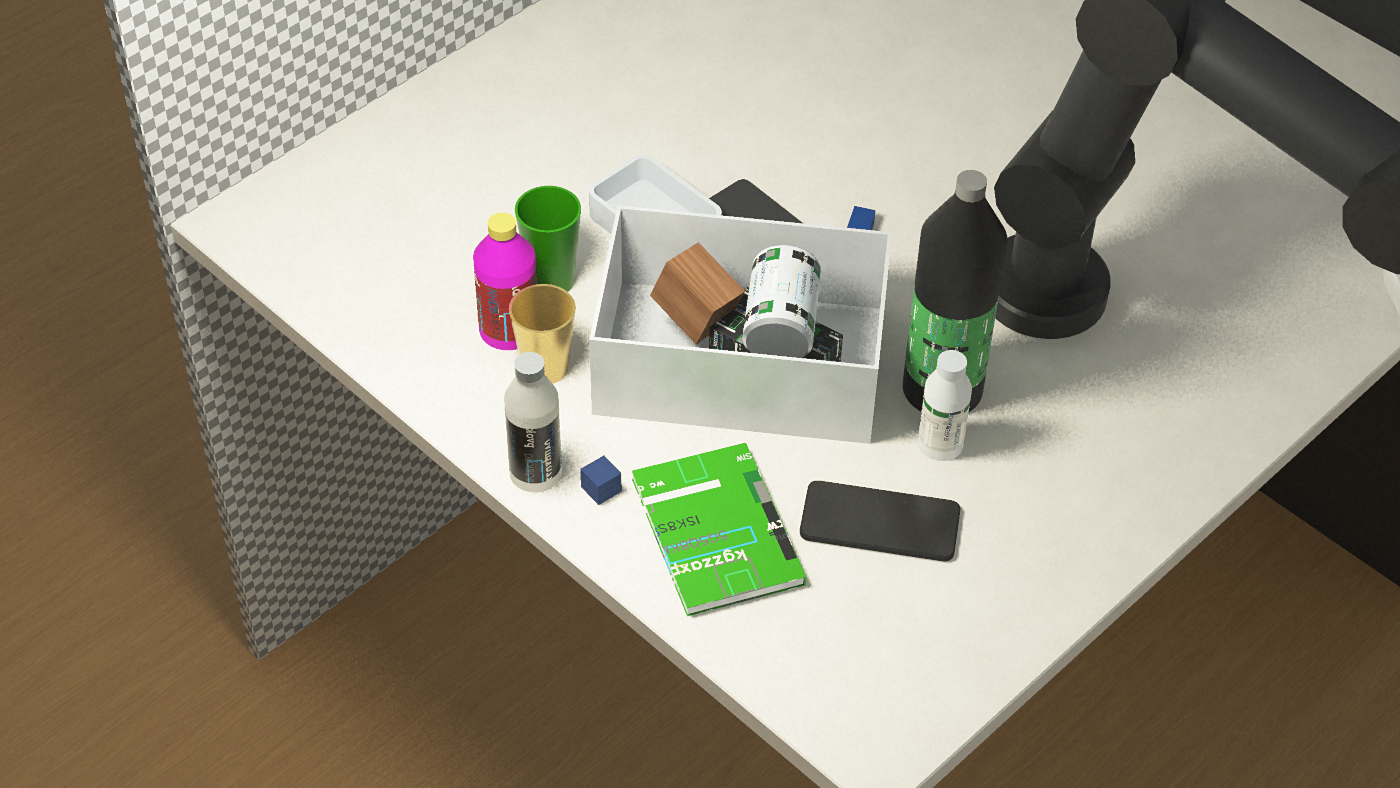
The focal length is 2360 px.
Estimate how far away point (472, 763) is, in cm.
325.8
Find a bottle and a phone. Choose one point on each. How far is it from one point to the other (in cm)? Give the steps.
Bottle: pixel (945, 408), depth: about 243.4 cm
Phone: pixel (880, 520), depth: about 243.3 cm
Difference in the image plane: about 13.4 cm
Depth difference = 243.4 - 243.3 = 0.1 cm
Straight-line distance = sqrt(difference in the image plane^2 + depth difference^2) = sqrt(13.4^2 + 0.1^2) = 13.4 cm
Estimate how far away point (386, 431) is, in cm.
327.5
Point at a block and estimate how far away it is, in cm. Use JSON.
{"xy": [601, 480], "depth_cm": 243.4}
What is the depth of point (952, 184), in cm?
277.5
